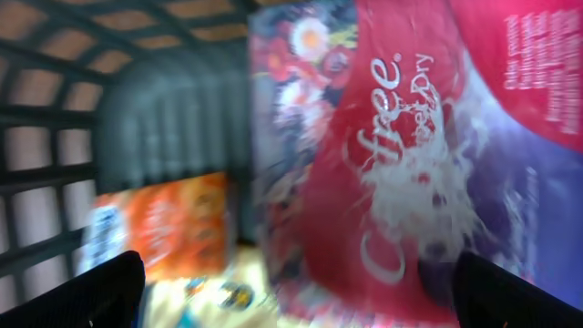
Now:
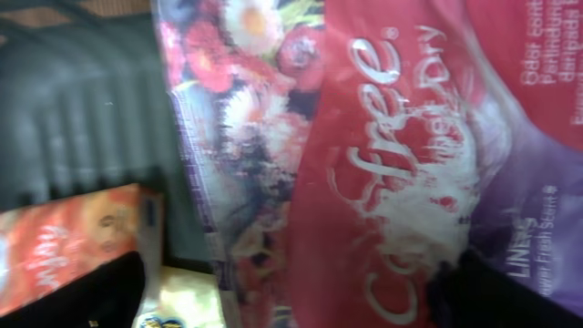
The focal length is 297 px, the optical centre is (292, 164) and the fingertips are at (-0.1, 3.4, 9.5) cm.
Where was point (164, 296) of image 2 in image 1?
[238, 266]
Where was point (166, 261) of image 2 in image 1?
[240, 239]
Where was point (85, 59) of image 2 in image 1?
[181, 73]
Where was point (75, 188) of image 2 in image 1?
[163, 177]
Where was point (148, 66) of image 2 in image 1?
[230, 79]
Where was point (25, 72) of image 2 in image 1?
[136, 83]
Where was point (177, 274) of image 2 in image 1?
[247, 250]
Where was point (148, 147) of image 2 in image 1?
[226, 146]
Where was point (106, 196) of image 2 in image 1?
[200, 180]
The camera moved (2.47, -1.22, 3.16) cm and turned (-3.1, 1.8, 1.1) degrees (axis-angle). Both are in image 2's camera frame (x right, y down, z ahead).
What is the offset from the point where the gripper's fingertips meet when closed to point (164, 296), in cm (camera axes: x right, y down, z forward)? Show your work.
Same point in image 1: (238, 266)
Lens distortion: small
With the camera's turn undone = (238, 266) rotated by (3.1, -1.8, -1.1) degrees = (231, 250)
Parallax in x = 231 − 164 = 67 px
Pixels from centre = 231 − 292 = -61 px
Depth = (focal length × move right − pixels from centre × move ahead) ÷ parallax = (297 × 2.47 − (-61) × 3.16) ÷ 67 = (733.59 − (-192.76)) ÷ 67 = 926.35 ÷ 67 = 13.8 cm
Right of the camera = (x − centre x) × depth ÷ focal length = (164 − 292) × 13.8 ÷ 297 = -5.9 cm
Down from the camera = (y − centre y) × depth ÷ focal length = (296 − 164) × 13.8 ÷ 297 = 6.1 cm
From the fingertips = (right, down, depth) − fingertips = (-5.9, 6.1, 13.8) − (-0.1, 3.4, 9.5) = (-5.8, 2.7, 4.3) cm
Would closing now pinch that exact spot? no
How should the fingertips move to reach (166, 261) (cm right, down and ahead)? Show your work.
Same point in image 1: (240, 239)
Lens distortion: small
With the camera's turn undone = (240, 239) rotated by (3.1, -1.8, -1.1) degrees = (232, 224)
Parallax in x = 232 − 166 = 66 px
Pixels from centre = 232 − 292 = -60 px
Depth = (focal length × move right − pixels from centre × move ahead) ÷ parallax = (297 × 2.47 − (-60) × 3.16) ÷ 66 = (733.59 − (-189.6)) ÷ 66 = 923.19 ÷ 66 = 14.0 cm
Right of the camera = (x − centre x) × depth ÷ focal length = (166 − 292) × 14.0 ÷ 297 = -5.9 cm
Down from the camera = (y − centre y) × depth ÷ focal length = (261 − 164) × 14.0 ÷ 297 = 4.6 cm
From the fingertips = (right, down, depth) − fingertips = (-5.9, 4.6, 14.0) − (-0.1, 3.4, 9.5) = (-5.8, 1.2, 4.5) cm
Would closing now pinch that exact spot? no
